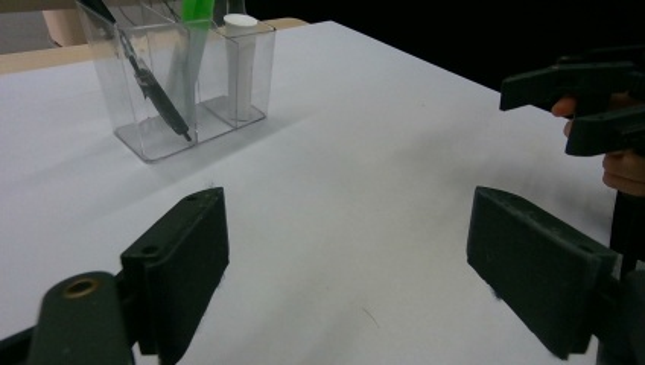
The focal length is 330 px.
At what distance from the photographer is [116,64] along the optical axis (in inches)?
8.17

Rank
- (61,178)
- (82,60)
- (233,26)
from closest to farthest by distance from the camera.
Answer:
(61,178) → (233,26) → (82,60)

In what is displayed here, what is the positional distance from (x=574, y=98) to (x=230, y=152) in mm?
272

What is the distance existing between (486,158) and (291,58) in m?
0.286

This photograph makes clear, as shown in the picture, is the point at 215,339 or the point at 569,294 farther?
the point at 215,339

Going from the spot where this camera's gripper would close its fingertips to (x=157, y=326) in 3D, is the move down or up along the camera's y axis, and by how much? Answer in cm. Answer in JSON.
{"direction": "down", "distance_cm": 2.1}

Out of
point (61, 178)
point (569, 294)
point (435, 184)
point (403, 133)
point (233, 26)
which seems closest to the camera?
point (569, 294)

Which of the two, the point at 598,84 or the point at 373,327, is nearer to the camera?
the point at 373,327

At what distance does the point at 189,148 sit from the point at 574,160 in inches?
16.55

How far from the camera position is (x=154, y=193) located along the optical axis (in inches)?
9.12

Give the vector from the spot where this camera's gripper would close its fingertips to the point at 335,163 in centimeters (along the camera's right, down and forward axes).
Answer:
(0.2, -2.5, 18.3)

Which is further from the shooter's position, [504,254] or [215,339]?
[215,339]

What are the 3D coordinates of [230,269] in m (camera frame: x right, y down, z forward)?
(-0.055, 0.052, 0.198)

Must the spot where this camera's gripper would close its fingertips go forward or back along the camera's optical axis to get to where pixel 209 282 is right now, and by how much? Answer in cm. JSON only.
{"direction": "back", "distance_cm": 3.4}

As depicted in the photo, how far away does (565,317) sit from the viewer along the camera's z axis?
2.56 inches

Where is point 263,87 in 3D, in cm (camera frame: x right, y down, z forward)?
(-5.4, -8.8, 30.5)

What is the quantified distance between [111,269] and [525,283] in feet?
0.653

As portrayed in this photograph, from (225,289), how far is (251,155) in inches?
5.02

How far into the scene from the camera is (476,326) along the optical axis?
0.199 m

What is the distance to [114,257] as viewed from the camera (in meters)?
0.190

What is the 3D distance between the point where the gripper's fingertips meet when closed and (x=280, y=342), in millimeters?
100

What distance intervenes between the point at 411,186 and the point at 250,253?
0.510 ft

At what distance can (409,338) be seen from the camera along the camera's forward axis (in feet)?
0.608

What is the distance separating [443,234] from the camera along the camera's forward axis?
25.3 cm

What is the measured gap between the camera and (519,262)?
0.247 feet

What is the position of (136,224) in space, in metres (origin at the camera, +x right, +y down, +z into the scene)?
(-0.119, 0.027, 0.210)

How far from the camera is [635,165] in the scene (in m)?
0.239
